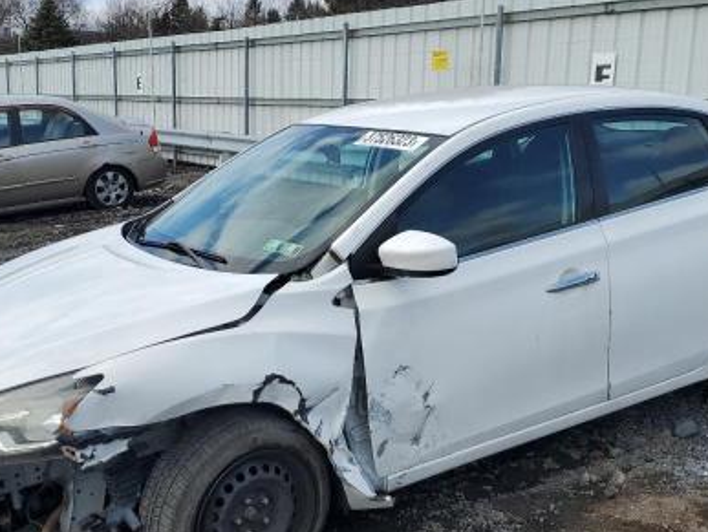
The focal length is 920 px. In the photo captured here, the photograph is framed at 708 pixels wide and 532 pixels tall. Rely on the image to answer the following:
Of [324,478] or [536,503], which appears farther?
[536,503]

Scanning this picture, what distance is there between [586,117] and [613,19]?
264 inches

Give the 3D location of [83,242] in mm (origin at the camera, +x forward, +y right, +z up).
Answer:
(4354, -1294, 113)

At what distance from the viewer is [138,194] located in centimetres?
1339

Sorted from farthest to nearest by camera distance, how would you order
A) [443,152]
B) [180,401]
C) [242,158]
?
[242,158] > [443,152] > [180,401]

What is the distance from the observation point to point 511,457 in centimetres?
442

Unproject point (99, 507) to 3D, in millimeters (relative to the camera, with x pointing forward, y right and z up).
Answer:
(3040, -862, -818)

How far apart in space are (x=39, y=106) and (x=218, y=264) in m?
9.24

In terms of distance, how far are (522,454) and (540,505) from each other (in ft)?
1.68

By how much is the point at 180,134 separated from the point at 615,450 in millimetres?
13204

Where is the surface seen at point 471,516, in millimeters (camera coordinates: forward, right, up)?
(3866, 498, -1066)

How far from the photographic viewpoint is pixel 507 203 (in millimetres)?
3841

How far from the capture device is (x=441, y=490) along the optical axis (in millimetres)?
4089

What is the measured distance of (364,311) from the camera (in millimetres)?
3365

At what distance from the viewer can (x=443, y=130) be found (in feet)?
12.7

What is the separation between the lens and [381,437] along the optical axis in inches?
135

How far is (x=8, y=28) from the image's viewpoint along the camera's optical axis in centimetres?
7715

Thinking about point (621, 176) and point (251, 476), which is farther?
point (621, 176)

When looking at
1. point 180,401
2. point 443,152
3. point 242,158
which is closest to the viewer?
point 180,401

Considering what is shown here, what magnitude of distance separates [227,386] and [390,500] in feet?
2.74

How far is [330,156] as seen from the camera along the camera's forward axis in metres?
4.09

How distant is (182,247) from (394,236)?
1.01m
